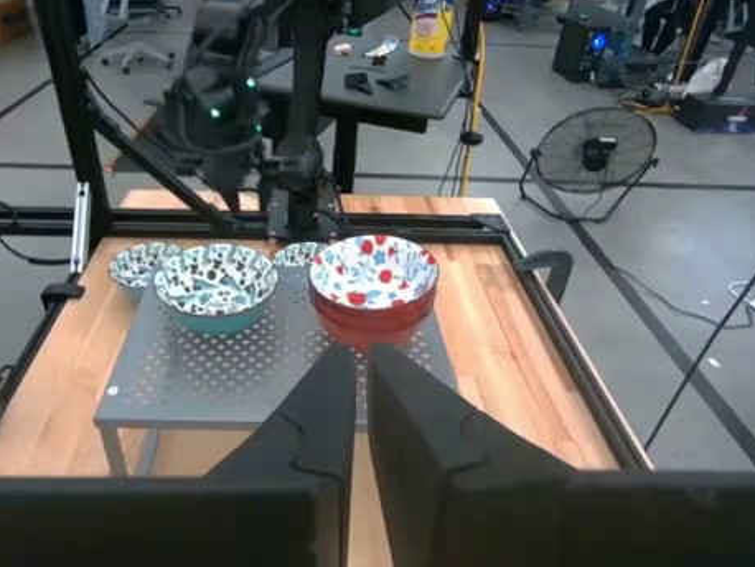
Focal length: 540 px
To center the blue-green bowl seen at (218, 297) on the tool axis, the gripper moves 10.0 cm to the left and 15.1 cm down.
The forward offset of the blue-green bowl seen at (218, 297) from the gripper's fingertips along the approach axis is 38.7 cm.
